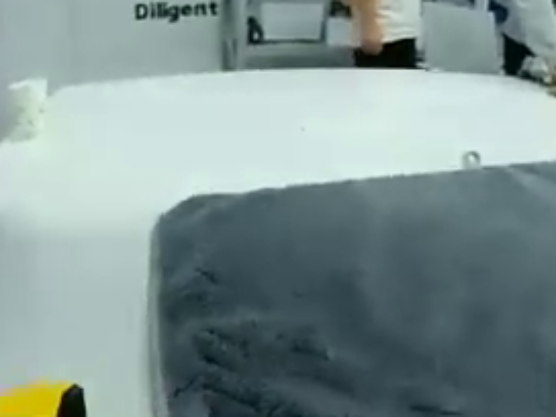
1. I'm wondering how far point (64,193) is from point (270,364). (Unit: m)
0.323 meters
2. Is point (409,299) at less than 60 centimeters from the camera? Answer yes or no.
yes
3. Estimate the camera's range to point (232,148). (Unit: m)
0.543 meters
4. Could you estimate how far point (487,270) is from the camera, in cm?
29.0 centimeters
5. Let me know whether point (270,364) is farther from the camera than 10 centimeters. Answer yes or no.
yes
